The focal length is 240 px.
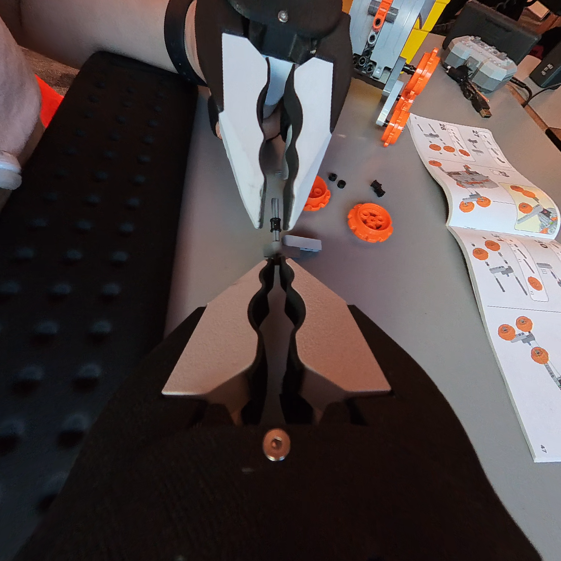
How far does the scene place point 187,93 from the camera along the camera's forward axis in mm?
228

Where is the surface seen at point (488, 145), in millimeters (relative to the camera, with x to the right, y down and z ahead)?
(272, -176, 308)

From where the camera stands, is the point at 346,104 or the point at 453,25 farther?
the point at 453,25

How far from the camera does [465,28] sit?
0.398 metres

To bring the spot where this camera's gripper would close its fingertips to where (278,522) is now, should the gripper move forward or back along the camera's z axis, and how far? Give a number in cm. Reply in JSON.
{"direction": "back", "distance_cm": 11.3}

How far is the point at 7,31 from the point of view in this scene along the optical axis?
0.152 meters

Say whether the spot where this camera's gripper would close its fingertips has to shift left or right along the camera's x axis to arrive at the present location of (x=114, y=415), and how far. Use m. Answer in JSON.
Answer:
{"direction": "left", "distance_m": 0.040}

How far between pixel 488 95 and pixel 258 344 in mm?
558

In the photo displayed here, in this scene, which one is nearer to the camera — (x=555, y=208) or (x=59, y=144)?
(x=59, y=144)

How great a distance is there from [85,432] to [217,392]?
0.087 metres

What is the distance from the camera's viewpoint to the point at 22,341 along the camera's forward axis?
0.114 metres

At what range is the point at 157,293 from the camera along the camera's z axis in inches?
5.58

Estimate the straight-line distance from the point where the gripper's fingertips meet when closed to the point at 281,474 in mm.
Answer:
119

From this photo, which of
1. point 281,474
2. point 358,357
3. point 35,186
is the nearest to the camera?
point 281,474

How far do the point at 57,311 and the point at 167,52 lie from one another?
237mm

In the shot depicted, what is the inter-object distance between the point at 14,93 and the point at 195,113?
12.9 cm

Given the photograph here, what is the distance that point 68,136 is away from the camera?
0.570ft

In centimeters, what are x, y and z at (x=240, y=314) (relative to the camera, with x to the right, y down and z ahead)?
(-1.5, 1.3, 9.1)

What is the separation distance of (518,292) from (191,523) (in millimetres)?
273

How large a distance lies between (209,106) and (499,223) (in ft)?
0.954

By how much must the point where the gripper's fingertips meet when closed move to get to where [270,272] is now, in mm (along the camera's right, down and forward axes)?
(-4, 9, -29)

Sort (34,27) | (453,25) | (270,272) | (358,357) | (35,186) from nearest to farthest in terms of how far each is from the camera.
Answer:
(358,357), (270,272), (35,186), (34,27), (453,25)

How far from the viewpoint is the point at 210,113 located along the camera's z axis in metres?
0.196

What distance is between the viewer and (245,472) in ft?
0.151

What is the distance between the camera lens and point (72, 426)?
10.4 centimetres

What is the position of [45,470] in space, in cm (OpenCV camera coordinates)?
(-9.6, 7.8, 9.6)

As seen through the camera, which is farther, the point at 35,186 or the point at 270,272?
the point at 35,186
